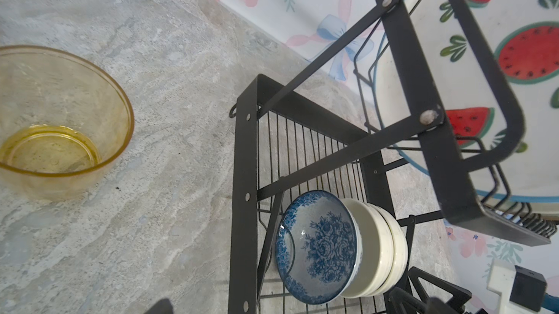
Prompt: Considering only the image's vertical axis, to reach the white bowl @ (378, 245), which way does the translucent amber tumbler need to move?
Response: Down.

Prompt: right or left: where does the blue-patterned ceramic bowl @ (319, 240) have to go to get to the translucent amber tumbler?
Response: Left.

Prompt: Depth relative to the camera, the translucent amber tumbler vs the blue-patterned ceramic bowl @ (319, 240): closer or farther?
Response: Closer.

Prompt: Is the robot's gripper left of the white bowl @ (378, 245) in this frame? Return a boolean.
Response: True

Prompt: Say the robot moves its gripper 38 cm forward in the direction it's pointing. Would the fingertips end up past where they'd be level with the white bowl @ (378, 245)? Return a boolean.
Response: True

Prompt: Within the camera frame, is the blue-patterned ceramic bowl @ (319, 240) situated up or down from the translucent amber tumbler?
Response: Down.

